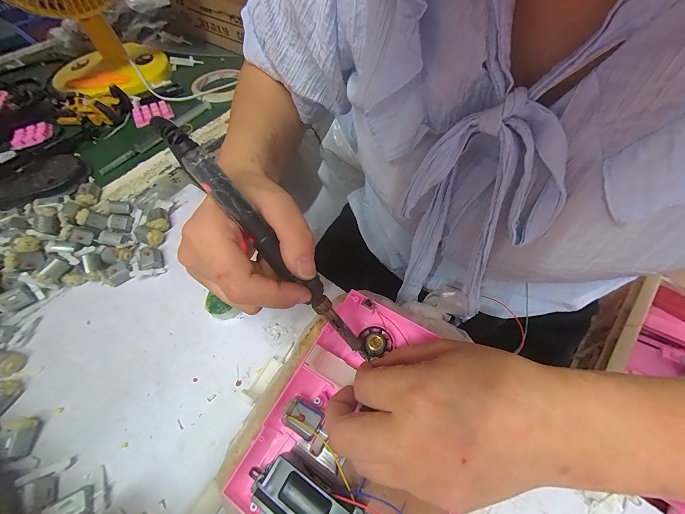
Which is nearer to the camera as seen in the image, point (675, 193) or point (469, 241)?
point (675, 193)

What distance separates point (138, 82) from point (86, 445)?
55.0 centimetres

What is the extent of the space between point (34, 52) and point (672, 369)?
138.6 cm

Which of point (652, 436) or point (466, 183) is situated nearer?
point (652, 436)

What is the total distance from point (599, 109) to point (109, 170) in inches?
20.31

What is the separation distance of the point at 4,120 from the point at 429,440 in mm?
684

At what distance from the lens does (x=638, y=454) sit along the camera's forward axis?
13.2 cm

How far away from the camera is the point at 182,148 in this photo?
156 mm

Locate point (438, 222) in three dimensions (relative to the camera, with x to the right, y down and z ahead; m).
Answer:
(0.078, -0.028, 0.235)

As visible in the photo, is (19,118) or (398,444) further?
(19,118)

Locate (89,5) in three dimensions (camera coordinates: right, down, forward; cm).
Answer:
(-37.1, -36.8, 42.2)

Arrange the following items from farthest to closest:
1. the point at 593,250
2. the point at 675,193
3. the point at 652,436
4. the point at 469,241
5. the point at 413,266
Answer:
the point at 413,266, the point at 469,241, the point at 593,250, the point at 675,193, the point at 652,436

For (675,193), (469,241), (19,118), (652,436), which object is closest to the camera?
(652,436)

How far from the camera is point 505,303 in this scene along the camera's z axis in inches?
12.44

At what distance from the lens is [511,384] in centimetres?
14.4

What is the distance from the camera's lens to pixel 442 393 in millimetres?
141

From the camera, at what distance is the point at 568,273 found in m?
0.218

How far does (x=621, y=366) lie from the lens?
0.497 m

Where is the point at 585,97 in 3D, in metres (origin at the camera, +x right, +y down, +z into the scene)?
(0.124, -0.082, 0.148)

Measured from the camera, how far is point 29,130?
0.448 meters

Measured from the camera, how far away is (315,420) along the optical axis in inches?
7.68

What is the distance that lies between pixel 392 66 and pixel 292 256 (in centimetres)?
13.3

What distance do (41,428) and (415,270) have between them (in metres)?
0.347
